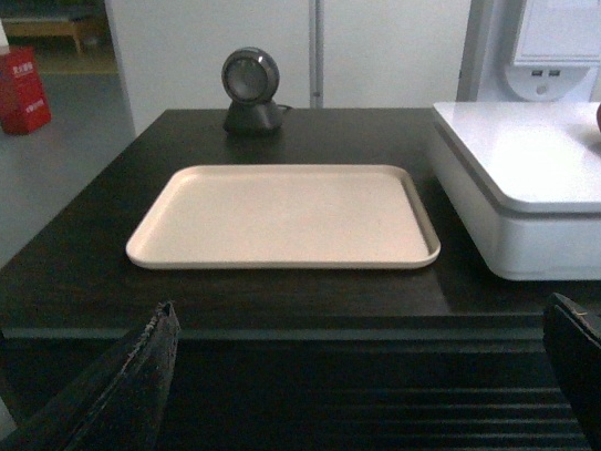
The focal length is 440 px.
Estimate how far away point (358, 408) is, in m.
0.387
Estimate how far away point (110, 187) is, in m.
0.570
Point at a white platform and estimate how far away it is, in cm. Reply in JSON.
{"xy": [530, 232], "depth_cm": 35.0}
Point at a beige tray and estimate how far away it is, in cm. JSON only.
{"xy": [232, 215], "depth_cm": 50.1}
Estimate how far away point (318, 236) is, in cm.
45.9
